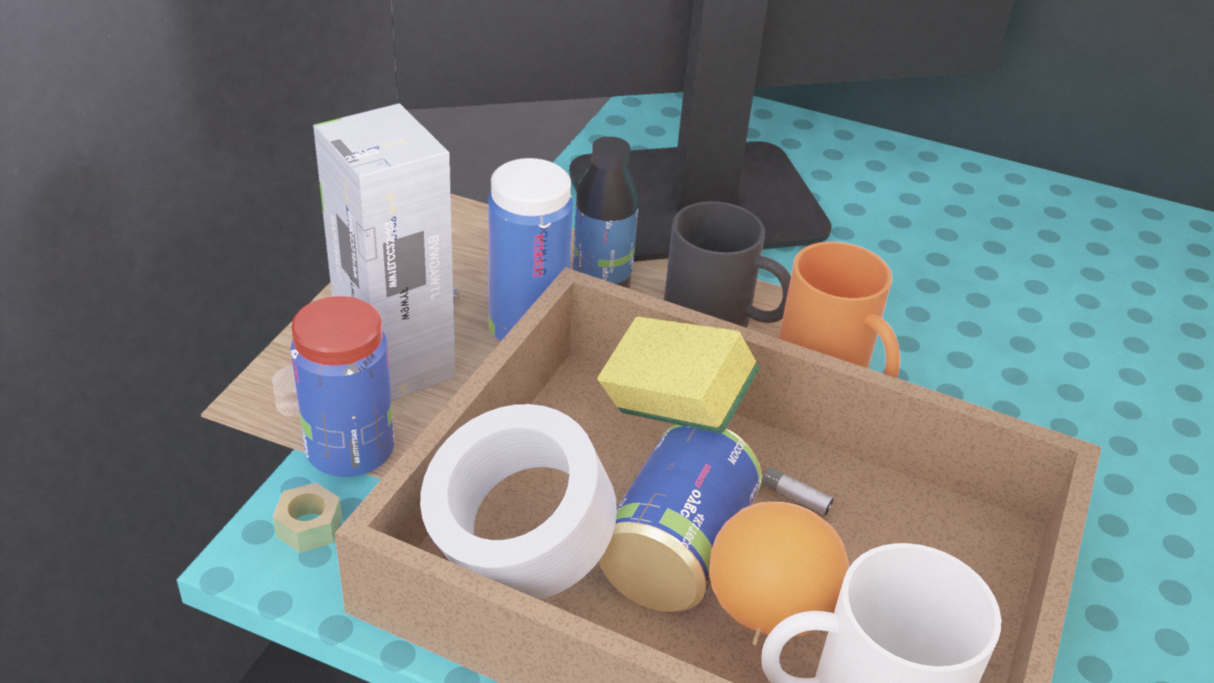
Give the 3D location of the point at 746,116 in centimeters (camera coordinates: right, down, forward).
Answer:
(12.1, -19.6, 104.7)

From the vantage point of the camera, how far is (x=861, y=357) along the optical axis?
89.5cm

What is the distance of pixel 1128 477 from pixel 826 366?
0.250m

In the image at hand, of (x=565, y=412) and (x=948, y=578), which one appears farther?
(x=565, y=412)

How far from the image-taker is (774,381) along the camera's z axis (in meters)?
0.873

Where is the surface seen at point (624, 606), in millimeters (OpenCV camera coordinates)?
(11, 169, 765)

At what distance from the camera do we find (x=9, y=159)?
0.959m

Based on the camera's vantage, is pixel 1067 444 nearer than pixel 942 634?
No

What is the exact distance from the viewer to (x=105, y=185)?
1072 millimetres

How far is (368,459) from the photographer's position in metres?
0.828

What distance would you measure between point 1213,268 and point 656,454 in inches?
24.88

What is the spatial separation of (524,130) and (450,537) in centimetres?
211.1

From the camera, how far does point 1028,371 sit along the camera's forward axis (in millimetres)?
976

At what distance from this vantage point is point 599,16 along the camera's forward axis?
982 mm

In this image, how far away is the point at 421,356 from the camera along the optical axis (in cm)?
89.0

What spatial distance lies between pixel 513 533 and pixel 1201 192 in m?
0.789

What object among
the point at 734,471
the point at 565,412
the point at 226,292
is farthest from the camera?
the point at 226,292
